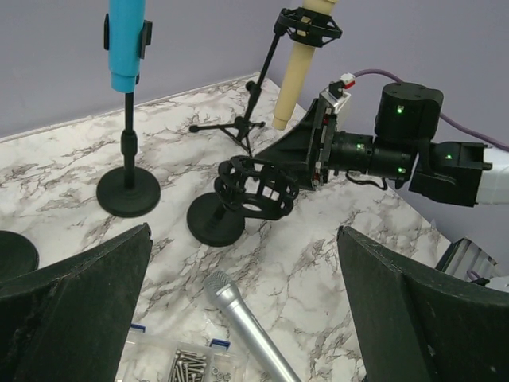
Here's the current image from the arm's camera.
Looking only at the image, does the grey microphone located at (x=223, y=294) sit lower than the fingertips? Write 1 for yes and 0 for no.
1

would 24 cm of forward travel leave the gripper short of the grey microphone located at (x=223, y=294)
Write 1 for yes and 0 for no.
0

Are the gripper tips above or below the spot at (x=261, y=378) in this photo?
Above

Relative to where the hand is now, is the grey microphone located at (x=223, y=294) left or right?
Left

